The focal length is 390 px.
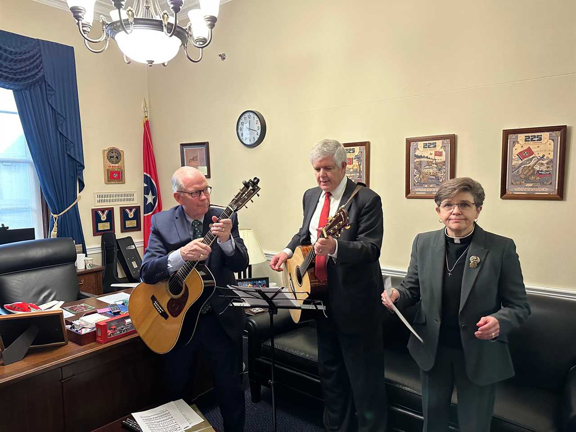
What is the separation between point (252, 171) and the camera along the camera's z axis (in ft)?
12.6

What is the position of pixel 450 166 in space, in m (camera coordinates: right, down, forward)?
(1.11, -0.34, 2.68)

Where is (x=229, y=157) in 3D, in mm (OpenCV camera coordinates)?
(-596, -596, 4016)

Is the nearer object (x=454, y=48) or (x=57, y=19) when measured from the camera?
(x=454, y=48)

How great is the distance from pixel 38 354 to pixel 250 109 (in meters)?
2.65

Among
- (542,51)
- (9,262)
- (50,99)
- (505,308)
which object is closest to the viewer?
(505,308)

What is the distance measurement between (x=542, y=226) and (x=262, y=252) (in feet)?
6.80

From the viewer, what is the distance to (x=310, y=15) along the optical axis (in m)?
3.29

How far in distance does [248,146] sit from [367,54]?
4.63 ft

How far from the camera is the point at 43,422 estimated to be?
188 cm

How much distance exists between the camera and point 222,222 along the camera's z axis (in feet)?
6.25

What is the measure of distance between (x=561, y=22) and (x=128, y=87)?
4132 mm

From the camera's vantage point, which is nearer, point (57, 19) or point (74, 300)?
point (74, 300)

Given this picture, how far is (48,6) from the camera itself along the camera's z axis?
3.84 meters

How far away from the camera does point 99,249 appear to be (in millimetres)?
4395

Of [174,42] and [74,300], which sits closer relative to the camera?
[174,42]

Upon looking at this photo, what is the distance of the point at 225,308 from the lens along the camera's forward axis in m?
2.02

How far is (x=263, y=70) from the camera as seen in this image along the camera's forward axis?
3658 mm

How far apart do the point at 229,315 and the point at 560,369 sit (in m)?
1.79

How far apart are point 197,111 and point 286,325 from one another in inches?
101

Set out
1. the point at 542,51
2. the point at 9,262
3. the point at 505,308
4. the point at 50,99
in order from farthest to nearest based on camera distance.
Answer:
the point at 50,99, the point at 9,262, the point at 542,51, the point at 505,308

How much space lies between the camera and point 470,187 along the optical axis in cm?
159

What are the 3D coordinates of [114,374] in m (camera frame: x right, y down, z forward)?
(-0.95, 0.87, 2.15)
